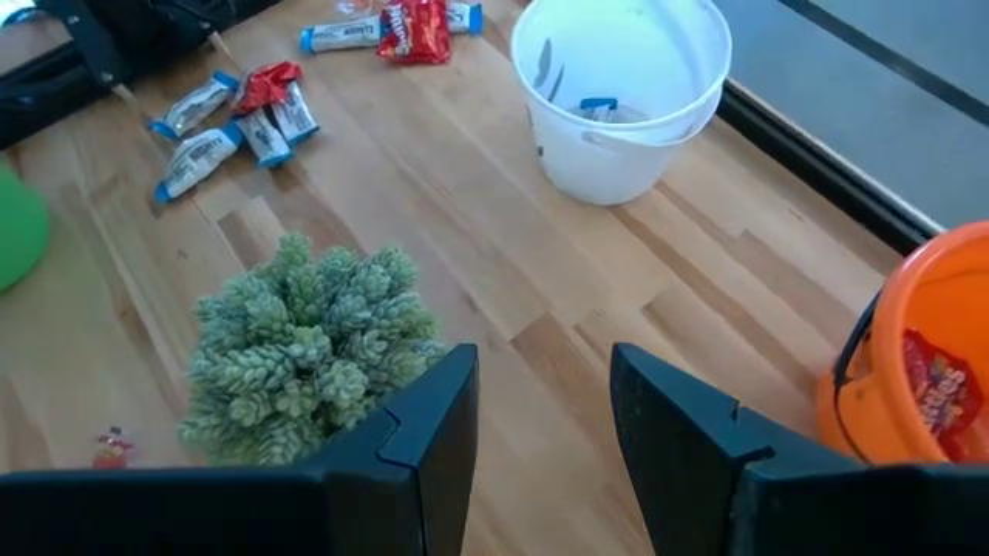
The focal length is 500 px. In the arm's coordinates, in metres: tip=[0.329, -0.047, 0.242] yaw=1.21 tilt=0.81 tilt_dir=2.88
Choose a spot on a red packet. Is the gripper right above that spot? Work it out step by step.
Red packet: at (927, 380)
Where the gripper would land: (560, 468)
Error right in the image ≈ 0.235 m
Error up in the image ≈ 0.049 m
Image right, in the arm's axes = (cos(yaw), sin(yaw)) = (cos(1.21), sin(1.21)) = (0.353, 0.936)
Image up, in the arm's axes = (-sin(yaw), cos(yaw)) = (-0.936, 0.353)
Move = error right × image right + error up × image up = 0.235 × (0.353, 0.936) + 0.049 × (-0.936, 0.353) = (0.037, 0.237) m
Target = tip + move = (0.329, -0.047) + (0.037, 0.237) = (0.366, 0.190) m
Distance to move = √(0.037² + 0.237²) = 0.240 m
Lined up (within 0.02 m)? 0.240 ≥ 0.02, so no
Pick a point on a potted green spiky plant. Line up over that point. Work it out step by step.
Potted green spiky plant: at (309, 349)
Where the gripper would land: (560, 468)
Error right in the image ≈ -0.118 m
Error up in the image ≈ 0.042 m
Image right, in the arm's axes = (cos(yaw), sin(yaw)) = (cos(1.21), sin(1.21)) = (0.353, 0.936)
Image up, in the arm's axes = (-sin(yaw), cos(yaw)) = (-0.936, 0.353)
Move = error right × image right + error up × image up = -0.118 × (0.353, 0.936) + 0.042 × (-0.936, 0.353) = (-0.081, -0.096) m
Target = tip + move = (0.329, -0.047) + (-0.081, -0.096) = (0.248, -0.143) m
Distance to move = √((-0.081)² + (-0.096)²) = 0.126 m
Lined up before moving (within 0.02 m)? 0.126 ≥ 0.02, so no
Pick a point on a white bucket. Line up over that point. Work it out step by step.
White bucket: at (618, 93)
Where the gripper would land: (560, 468)
Error right in the image ≈ 0.063 m
Error up in the image ≈ 0.306 m
Image right, in the arm's axes = (cos(yaw), sin(yaw)) = (cos(1.21), sin(1.21)) = (0.353, 0.936)
Image up, in the arm's axes = (-sin(yaw), cos(yaw)) = (-0.936, 0.353)
Move = error right × image right + error up × image up = 0.063 × (0.353, 0.936) + 0.306 × (-0.936, 0.353) = (-0.264, 0.167) m
Target = tip + move = (0.329, -0.047) + (-0.264, 0.167) = (0.065, 0.120) m
Distance to move = √((-0.264)² + 0.167²) = 0.312 m
Lined up before moving (within 0.02 m)? 0.312 ≥ 0.02, so no
